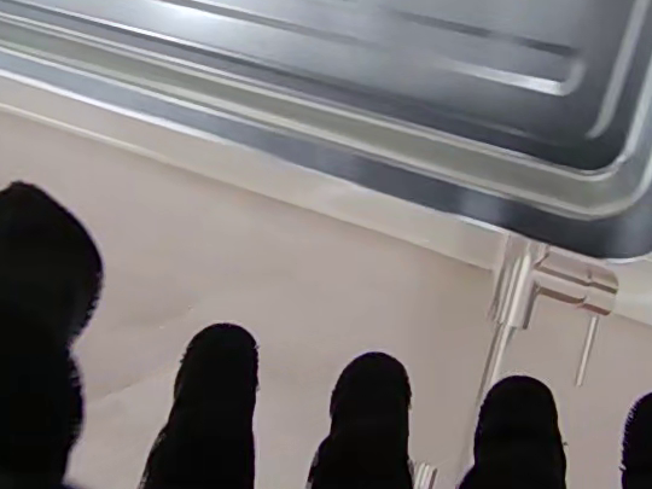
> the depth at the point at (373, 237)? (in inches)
18.3 inches
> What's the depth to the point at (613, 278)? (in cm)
45.0 centimeters
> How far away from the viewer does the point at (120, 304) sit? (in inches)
19.0 inches
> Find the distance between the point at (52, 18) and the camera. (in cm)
18.8 centimeters
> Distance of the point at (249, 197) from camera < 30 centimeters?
nope
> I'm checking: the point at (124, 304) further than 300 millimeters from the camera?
yep
